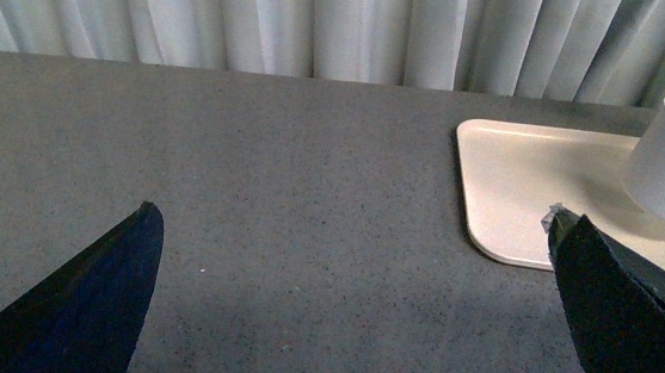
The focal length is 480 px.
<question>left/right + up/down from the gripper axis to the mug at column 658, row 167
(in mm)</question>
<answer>right 283mm, down 161mm</answer>
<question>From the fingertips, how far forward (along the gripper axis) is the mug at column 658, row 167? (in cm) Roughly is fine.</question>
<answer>24cm</answer>
